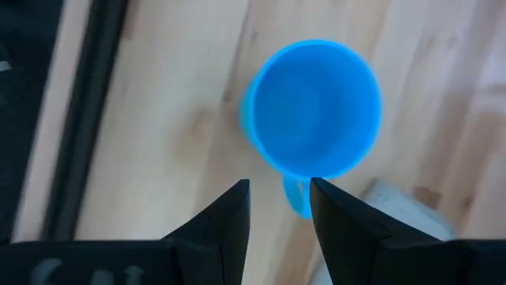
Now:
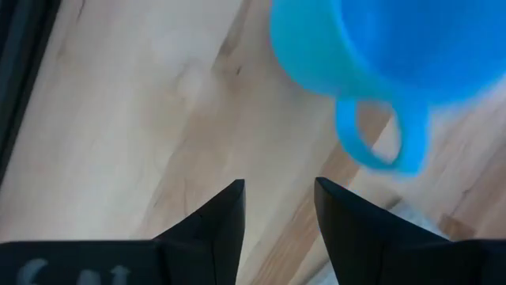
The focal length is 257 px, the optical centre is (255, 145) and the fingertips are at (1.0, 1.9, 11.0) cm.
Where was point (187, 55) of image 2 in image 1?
[198, 105]
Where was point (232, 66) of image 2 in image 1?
[232, 107]
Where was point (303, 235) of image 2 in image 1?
[307, 237]
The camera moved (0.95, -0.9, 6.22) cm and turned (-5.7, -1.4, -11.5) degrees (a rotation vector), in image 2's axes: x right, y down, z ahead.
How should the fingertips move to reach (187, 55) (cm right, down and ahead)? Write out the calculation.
Same point in image 1: (198, 105)
Lens distortion: small
Corrected for the turn = (198, 105) rotated by (5.7, 1.4, 11.5) degrees = (215, 69)
Shift in x = 215 − 187 = 28 px
Pixels from centre = 215 − 255 = -40 px
Depth = (focal length × move right − pixels from centre × move ahead) / shift = (257 × 0.95 − (-40) × 6.22) / 28 = (244.15 − (-248.8)) / 28 = 492.95 / 28 = 17.6 cm
Right of the camera = (x − centre x) × depth / focal length = (187 − 255) × 17.6 / 257 = -4.7 cm
Down from the camera = (y − centre y) × depth / focal length = (55 − 145) × 17.6 / 257 = -6.2 cm
Offset = (right, down, depth) − fingertips = (-4.7, -6.2, 17.6) − (1.0, 1.9, 11.0) = (-5.7, -8.1, 6.6) cm
Would closing now pinch that exact spot? no
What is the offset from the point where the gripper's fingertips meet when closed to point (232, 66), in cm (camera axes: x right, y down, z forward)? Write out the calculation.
Same point in image 1: (232, 107)
Lens distortion: small
Corrected for the turn = (232, 107) rotated by (5.7, 1.4, 11.5) degrees = (249, 77)
Shift in x = 249 − 232 = 17 px
Pixels from centre = 249 − 255 = -6 px
Depth = (focal length × move right − pixels from centre × move ahead) / shift = (257 × 0.95 − (-6) × 6.22) / 17 = (244.15 − (-37.32)) / 17 = 281.47 / 17 = 16.6 cm
Right of the camera = (x − centre x) × depth / focal length = (232 − 255) × 16.6 / 257 = -1.5 cm
Down from the camera = (y − centre y) × depth / focal length = (66 − 145) × 16.6 / 257 = -5.1 cm
Offset = (right, down, depth) − fingertips = (-1.5, -5.1, 16.6) − (1.0, 1.9, 11.0) = (-2.5, -7.0, 5.6) cm
Would closing now pinch that exact spot? no
